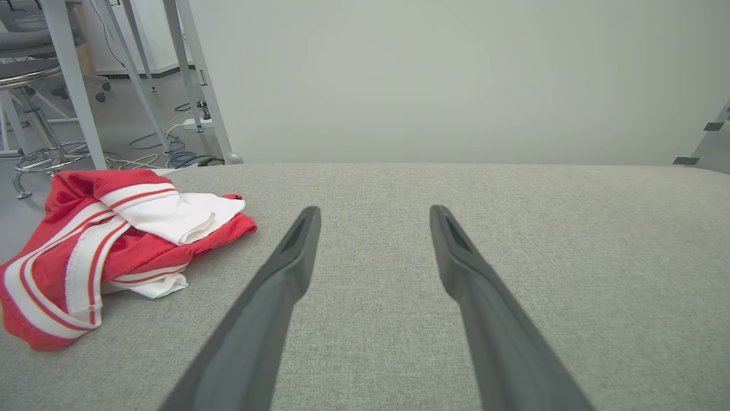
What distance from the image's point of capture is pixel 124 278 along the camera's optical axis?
23.1cm

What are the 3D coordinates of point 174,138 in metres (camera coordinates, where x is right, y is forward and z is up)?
(-1.018, 1.481, 0.310)

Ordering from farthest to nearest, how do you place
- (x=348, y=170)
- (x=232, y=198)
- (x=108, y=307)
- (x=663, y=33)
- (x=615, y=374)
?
(x=663, y=33), (x=348, y=170), (x=232, y=198), (x=108, y=307), (x=615, y=374)

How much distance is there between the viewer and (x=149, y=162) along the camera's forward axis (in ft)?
4.055

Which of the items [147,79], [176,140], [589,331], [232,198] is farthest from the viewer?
[147,79]

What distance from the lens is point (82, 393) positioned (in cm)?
18.7

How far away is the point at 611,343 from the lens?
20.9 cm

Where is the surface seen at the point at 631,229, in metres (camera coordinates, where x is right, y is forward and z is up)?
(0.314, 0.316, -0.039)

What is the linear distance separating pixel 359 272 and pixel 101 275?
21.8 centimetres

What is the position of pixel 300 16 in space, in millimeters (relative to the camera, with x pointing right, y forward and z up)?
(-126, 549, 358)

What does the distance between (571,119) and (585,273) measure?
1.679 ft

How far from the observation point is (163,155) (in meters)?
1.305

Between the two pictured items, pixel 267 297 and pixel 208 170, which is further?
pixel 208 170

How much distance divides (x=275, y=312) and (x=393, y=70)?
2.008 ft

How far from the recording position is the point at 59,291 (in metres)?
0.202

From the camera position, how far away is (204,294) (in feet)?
0.827

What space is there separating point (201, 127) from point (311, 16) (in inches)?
52.82

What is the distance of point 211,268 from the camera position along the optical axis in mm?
276

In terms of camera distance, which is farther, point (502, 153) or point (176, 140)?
point (176, 140)

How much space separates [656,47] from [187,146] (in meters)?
1.718

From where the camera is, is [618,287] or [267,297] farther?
[618,287]

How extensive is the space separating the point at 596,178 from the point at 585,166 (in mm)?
50

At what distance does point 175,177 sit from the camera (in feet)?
1.483
